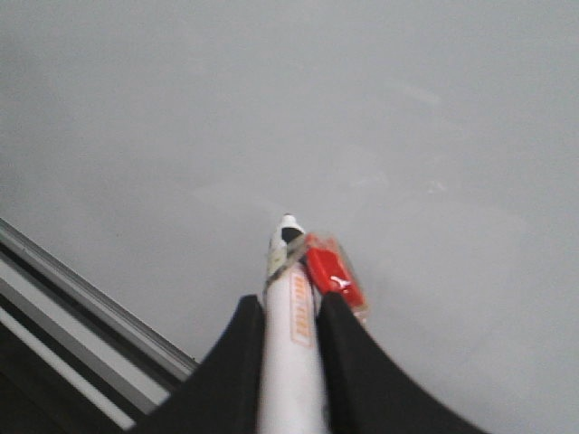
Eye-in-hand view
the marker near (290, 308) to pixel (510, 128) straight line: 13 cm
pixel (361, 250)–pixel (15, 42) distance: 28 cm
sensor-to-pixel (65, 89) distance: 30 cm
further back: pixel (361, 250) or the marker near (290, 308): Pixel (361, 250)
